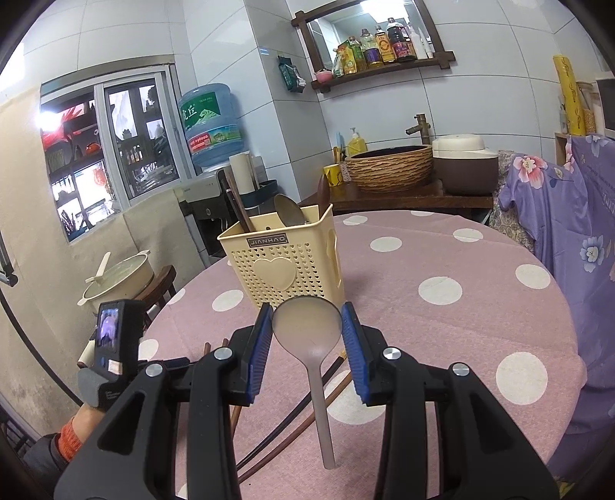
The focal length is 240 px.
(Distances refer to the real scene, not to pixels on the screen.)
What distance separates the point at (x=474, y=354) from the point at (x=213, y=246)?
Just about 46.1 in.
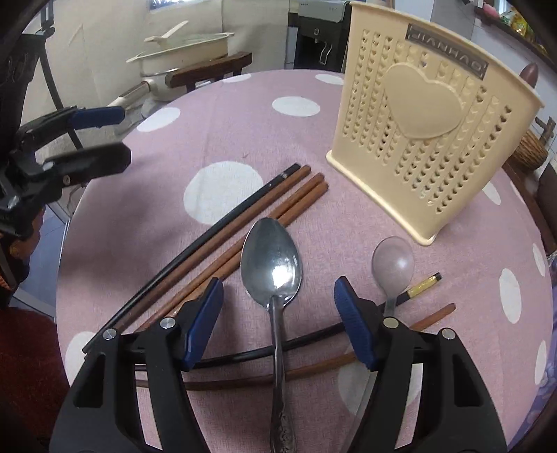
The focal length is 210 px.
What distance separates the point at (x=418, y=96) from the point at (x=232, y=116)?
Just about 8.6 in.
